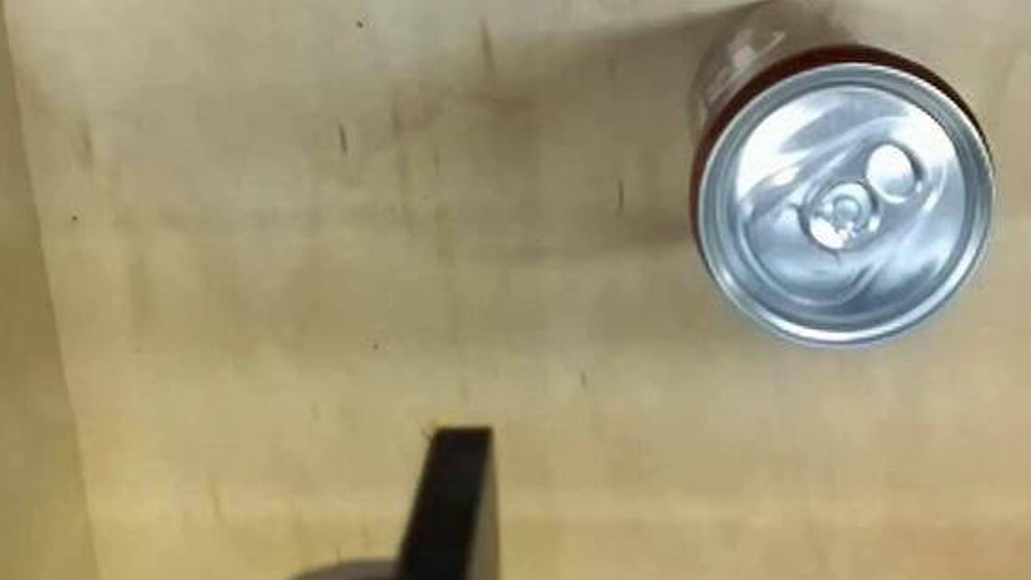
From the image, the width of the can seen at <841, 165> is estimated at 5 cm.
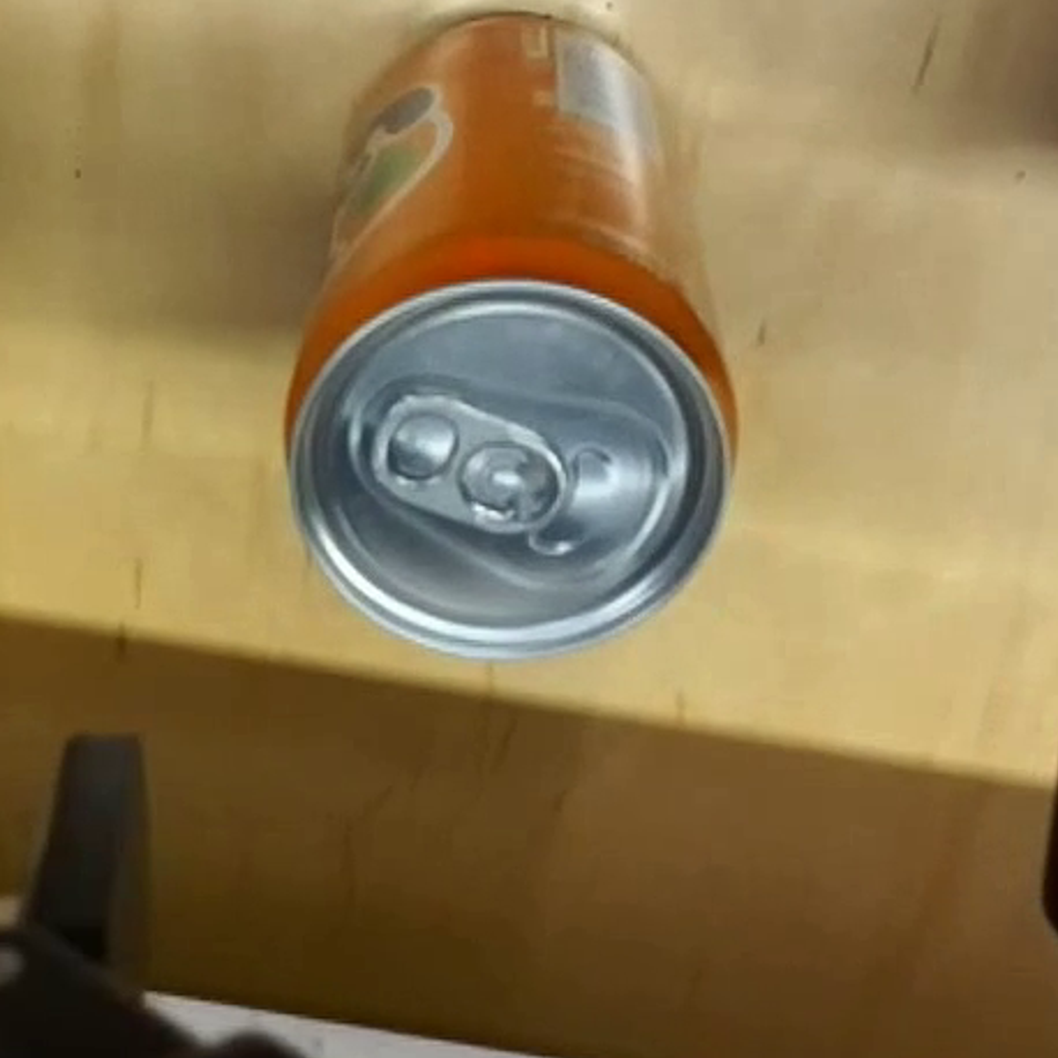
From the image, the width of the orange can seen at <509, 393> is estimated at 5 cm.
